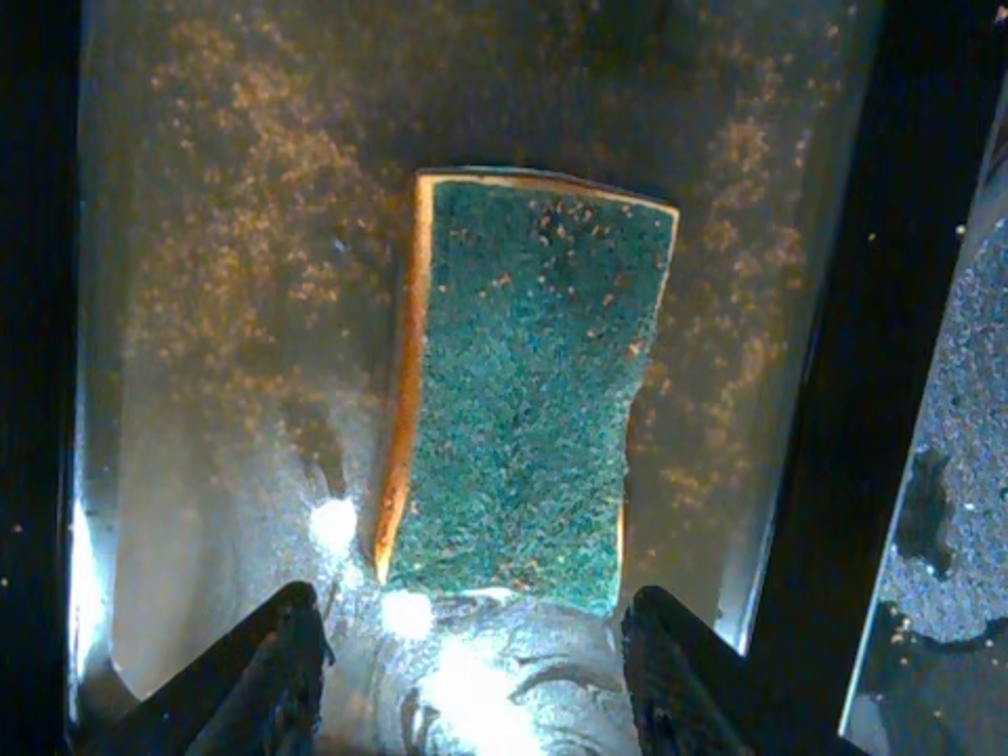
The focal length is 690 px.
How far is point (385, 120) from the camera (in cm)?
15.4
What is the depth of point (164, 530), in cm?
17.1
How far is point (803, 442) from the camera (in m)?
0.165
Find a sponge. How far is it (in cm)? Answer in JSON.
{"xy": [542, 248], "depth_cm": 13.3}
